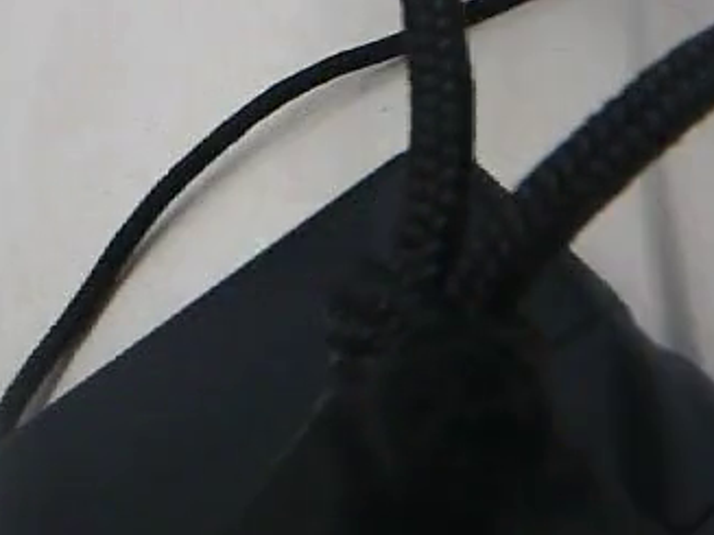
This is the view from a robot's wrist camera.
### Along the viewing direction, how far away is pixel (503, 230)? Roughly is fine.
Depth: 5 in.

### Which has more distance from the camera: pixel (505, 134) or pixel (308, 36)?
Pixel (308, 36), I'd say.

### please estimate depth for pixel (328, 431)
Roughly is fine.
Depth: 4 in.

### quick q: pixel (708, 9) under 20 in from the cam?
yes

